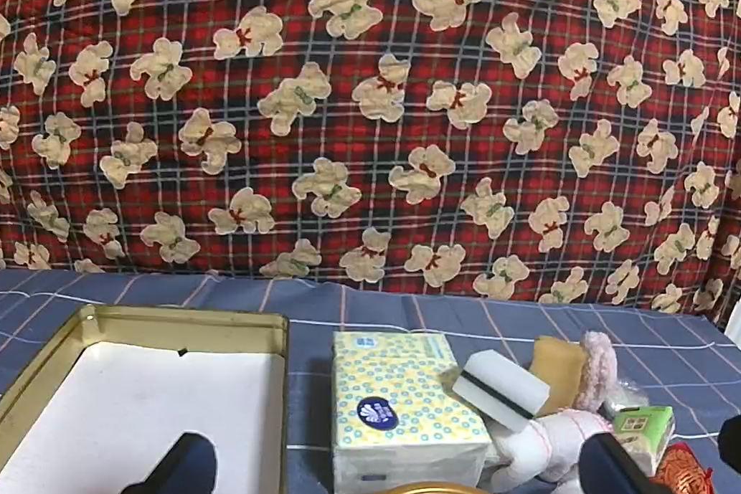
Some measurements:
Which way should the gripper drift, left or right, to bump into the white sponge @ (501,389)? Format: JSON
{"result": "right"}
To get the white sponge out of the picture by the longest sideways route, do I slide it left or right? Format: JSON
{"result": "left"}
